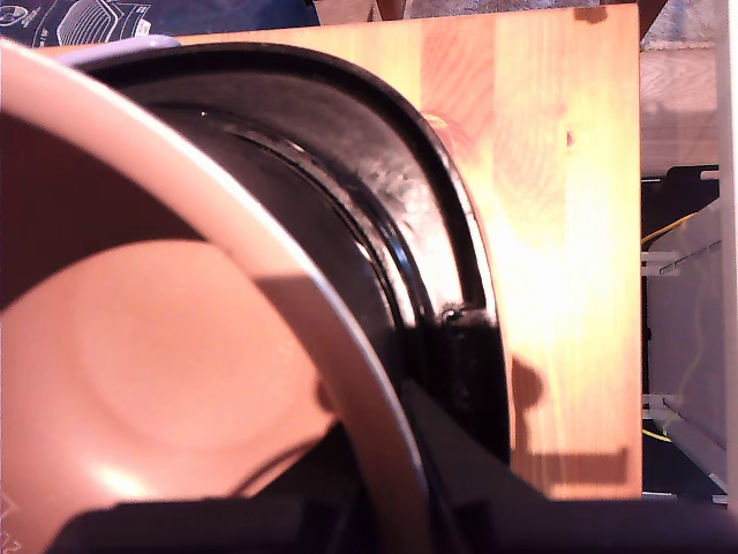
**Pixel column 359, row 431 is how far from the camera, in cm? Leave out the unit.**
8

**If I'm looking through this camera, how far away is pixel column 391, row 212, in cm? Leave out the unit.**
16

**Is pixel column 541, row 354 nearer than 10 cm to the camera or not?**
No

**Work out how far pixel column 552, row 358 is from the camera's viewpoint. Report lengths in cm. Leave out the unit.**
29

**Who's closer to the camera, pixel column 385, row 142 or pixel column 171, row 510?**
pixel column 171, row 510

**Range to pixel column 46, row 461, in cm? Leave out the unit.**
15

**Tell me the distance between pixel column 46, row 461 and pixel column 391, row 212. Report lengths in cm. Leave out the unit.**
13

**Between pixel column 359, row 431 and pixel column 385, row 142, what's the distance, in cm? Leave out the unit.**
10

